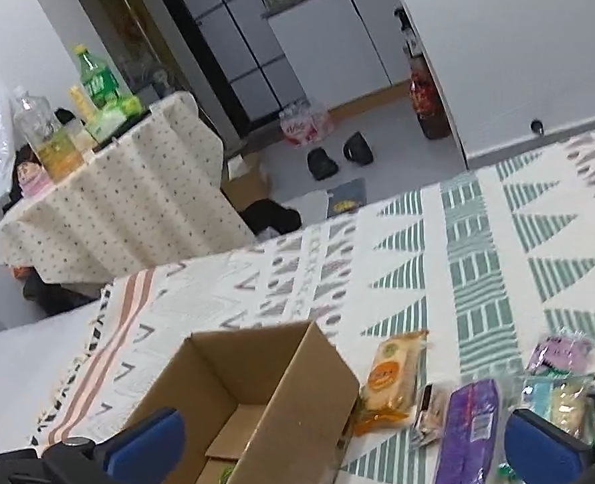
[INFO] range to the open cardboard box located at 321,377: 366 mm
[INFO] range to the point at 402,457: 350 mm
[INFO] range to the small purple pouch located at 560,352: 332 mm
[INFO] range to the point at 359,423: 390 mm
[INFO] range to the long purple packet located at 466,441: 308 mm
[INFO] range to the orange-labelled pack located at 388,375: 405 mm
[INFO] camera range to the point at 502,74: 1435 mm
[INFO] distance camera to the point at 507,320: 419 mm
